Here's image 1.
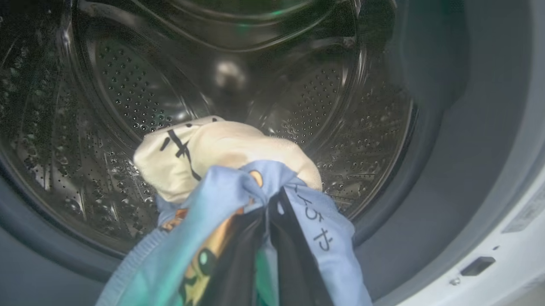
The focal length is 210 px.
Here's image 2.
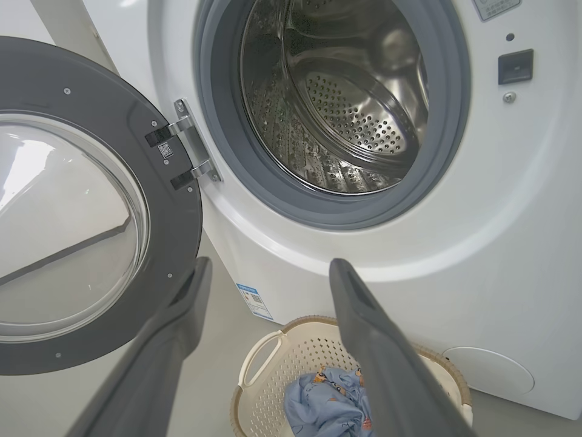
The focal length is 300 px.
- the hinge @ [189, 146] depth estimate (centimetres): 49
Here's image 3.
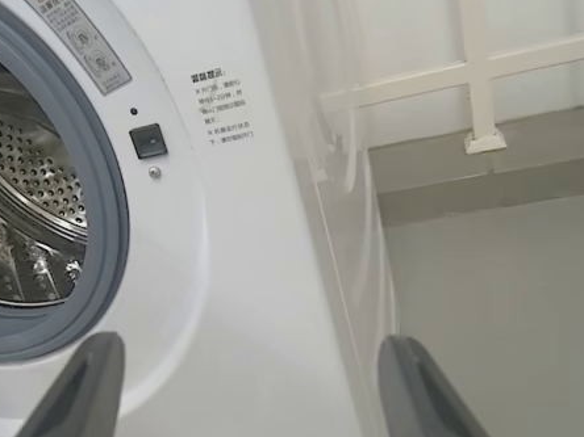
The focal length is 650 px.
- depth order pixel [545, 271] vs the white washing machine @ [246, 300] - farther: pixel [545, 271]
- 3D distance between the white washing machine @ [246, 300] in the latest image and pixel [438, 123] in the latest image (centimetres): 104
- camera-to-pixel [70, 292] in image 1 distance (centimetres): 15
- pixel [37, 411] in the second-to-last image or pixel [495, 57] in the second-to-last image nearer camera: pixel [495, 57] in the second-to-last image
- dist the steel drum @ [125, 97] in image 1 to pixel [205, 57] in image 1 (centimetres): 16
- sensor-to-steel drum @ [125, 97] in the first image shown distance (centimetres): 37
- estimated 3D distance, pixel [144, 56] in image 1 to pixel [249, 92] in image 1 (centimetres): 19
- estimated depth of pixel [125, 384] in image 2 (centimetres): 6
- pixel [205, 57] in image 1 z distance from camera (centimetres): 37
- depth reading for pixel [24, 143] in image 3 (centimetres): 86
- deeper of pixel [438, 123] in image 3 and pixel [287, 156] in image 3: pixel [438, 123] in image 3
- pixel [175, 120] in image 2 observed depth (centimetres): 48
